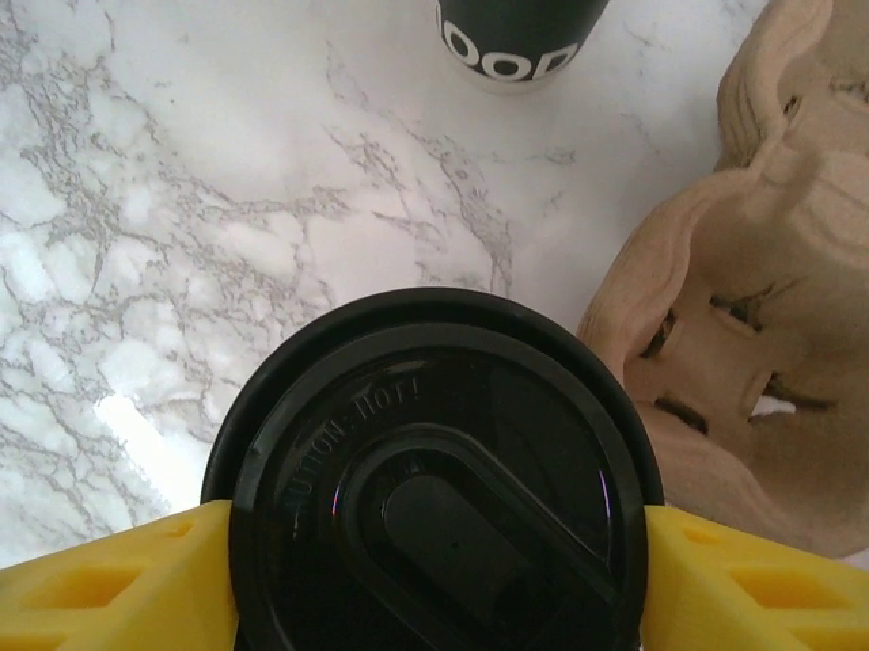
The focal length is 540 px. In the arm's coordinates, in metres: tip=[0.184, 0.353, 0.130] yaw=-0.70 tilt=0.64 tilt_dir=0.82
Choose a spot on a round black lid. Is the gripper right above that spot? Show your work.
Round black lid: at (435, 475)
Where the gripper would land: (437, 536)
Gap right in the picture ~ 0.000 m
Gap up in the picture ~ 0.011 m
Picture right, in the arm's axes = (cos(yaw), sin(yaw)) = (cos(-0.70), sin(-0.70)) = (0.765, -0.644)
Picture up, in the arm's axes = (-sin(yaw), cos(yaw)) = (0.644, 0.765)
Move = gap right * picture right + gap up * picture up = 0.000 * (0.765, -0.644) + 0.011 * (0.644, 0.765) = (0.007, 0.008) m
Goal = tip + move = (0.184, 0.353) + (0.007, 0.008) = (0.191, 0.361) m
Distance to move = sqrt(0.007**2 + 0.008**2) = 0.011 m
Lined up (within 0.02 m)? 0.011 < 0.02, so yes
